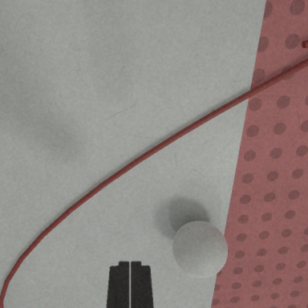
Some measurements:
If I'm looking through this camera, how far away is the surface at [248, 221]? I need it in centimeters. 24.5 cm
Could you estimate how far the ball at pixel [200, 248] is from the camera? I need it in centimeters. 20.6 cm
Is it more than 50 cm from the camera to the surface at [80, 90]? no
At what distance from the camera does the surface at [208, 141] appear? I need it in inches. 8.3 in
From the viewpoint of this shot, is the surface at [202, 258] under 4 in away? no
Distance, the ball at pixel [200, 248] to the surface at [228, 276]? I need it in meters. 0.084 m
